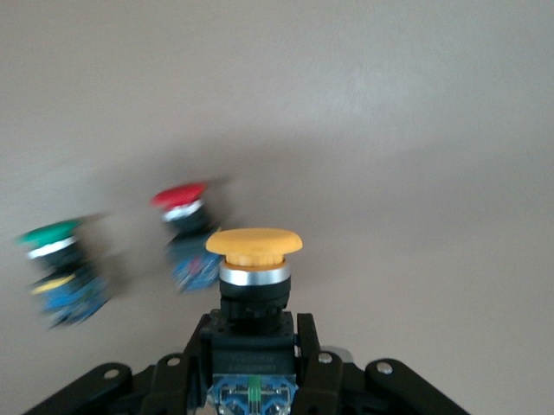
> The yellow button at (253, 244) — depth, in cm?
13.4
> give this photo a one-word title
buttons
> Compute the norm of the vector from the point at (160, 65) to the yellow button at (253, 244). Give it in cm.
19.1
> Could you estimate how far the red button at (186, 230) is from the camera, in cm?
26.0
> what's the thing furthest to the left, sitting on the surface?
a green push button
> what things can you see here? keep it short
three push buttons, black gripper, plain pale surface
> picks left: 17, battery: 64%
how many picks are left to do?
17 picks
